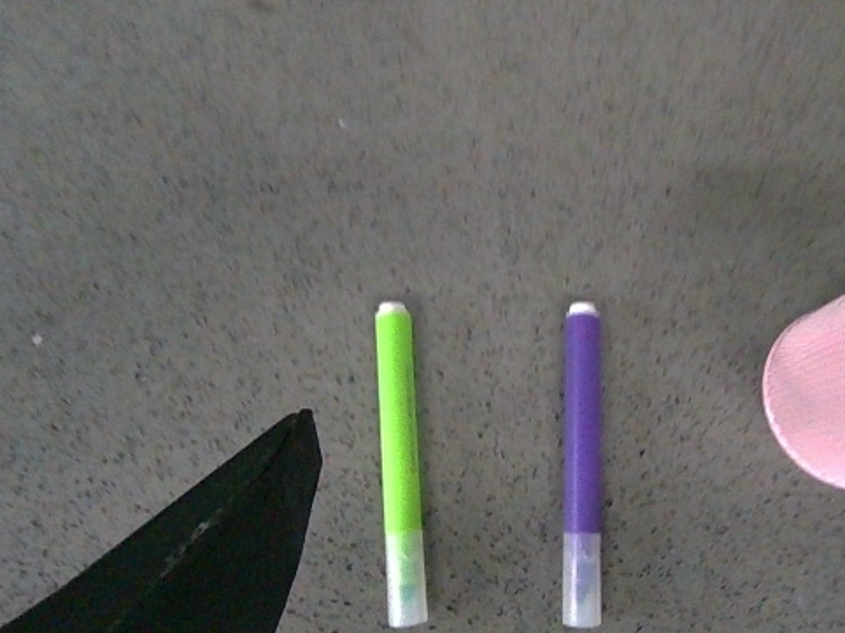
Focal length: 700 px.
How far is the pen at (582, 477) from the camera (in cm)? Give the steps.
Actual size ≈ 13.0 cm
Opposite edges: (582, 302), (582, 626)
Size in the image = 626 − 302 = 324 px
Depth = focal length × actual size ÷ size in the image = 700 × 13.0 ÷ 324 = 28.1 cm
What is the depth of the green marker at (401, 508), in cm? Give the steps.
Actual size ≈ 12.8 cm
Opposite edges: (390, 302), (408, 624)
Size in the image = √((408 − 390)² + (624 − 302)²) = 323 px
Depth = focal length × actual size ÷ size in the image = 700 × 12.8 ÷ 323 = 27.7 cm
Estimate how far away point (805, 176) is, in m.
0.33
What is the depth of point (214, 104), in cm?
34.6
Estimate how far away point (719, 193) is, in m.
0.33
